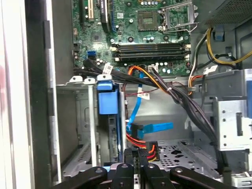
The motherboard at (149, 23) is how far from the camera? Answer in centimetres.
32.6 centimeters
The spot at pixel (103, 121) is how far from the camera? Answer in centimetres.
19.2 centimeters
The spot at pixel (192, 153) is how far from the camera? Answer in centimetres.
26.5 centimeters
